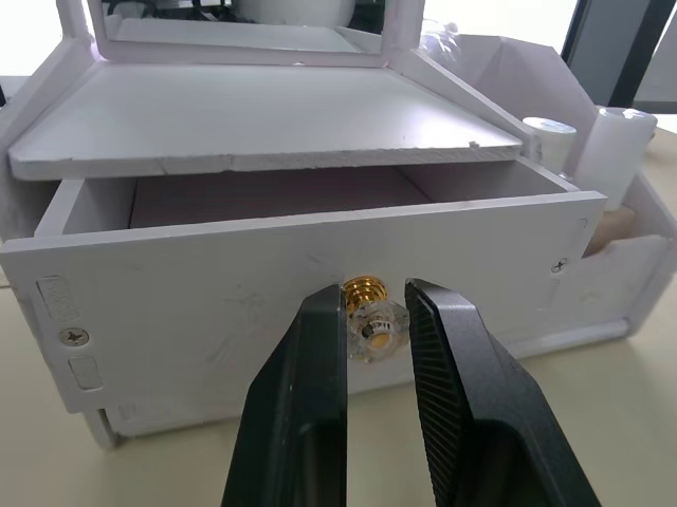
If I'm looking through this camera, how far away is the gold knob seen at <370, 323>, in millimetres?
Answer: About 95 mm from the camera.
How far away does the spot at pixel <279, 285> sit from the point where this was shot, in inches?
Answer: The depth is 3.9 in.
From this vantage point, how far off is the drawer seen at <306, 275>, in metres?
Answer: Its depth is about 0.098 m.
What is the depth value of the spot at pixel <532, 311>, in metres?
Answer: 0.141 m, roughly.
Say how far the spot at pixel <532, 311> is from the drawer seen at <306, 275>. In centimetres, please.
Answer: I'd say 8.6 cm.
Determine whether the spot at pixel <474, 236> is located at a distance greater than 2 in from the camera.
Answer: yes
